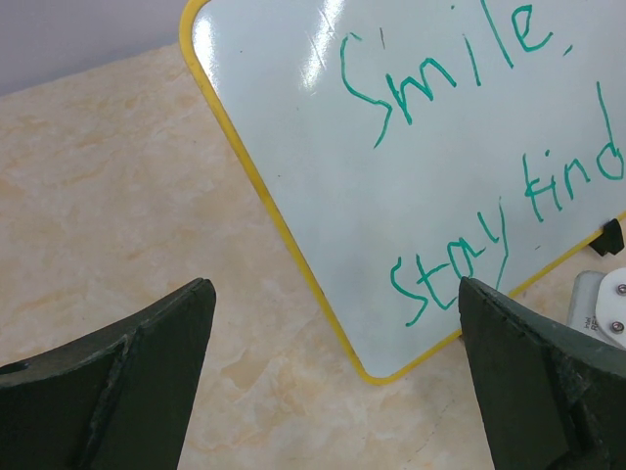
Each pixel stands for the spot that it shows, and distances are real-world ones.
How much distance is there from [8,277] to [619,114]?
57.7 centimetres

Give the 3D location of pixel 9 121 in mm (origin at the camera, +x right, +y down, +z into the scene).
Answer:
(-386, -144, 553)

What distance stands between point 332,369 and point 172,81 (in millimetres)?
415

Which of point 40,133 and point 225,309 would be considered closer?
point 225,309

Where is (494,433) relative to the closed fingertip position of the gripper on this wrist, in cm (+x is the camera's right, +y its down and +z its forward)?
(4.1, 3.5, -3.7)

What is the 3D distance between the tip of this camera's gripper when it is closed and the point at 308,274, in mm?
116

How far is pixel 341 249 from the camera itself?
267 mm

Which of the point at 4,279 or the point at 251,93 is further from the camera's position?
the point at 4,279

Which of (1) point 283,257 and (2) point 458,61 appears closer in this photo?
(2) point 458,61

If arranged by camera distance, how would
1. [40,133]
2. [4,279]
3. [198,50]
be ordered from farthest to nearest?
[40,133] → [4,279] → [198,50]

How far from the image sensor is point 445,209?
28.5 cm

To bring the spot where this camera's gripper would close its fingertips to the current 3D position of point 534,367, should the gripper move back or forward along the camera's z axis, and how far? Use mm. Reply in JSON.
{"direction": "back", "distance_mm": 60}

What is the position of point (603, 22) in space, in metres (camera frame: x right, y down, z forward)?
(0.202, -0.148, 0.281)

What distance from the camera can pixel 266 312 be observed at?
385 millimetres

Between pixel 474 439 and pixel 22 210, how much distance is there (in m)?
0.508

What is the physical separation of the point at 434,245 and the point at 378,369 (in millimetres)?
100

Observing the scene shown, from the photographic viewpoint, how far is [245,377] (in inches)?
14.20

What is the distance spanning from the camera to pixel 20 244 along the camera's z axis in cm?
45.8

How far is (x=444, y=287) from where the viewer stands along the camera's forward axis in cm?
30.6

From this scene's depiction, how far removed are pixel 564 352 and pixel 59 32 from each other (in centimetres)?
64.9

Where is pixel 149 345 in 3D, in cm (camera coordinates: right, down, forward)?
(-3.7, 2.5, 9.9)

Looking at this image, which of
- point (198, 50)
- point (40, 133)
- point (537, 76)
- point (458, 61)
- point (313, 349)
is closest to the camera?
point (198, 50)

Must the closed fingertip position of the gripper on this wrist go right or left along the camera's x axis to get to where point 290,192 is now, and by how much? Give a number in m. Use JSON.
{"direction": "left", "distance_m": 0.021}

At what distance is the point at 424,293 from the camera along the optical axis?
0.987ft

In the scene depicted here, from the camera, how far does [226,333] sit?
0.381m

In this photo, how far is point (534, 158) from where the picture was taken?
29.8cm

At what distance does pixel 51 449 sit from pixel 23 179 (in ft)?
1.750
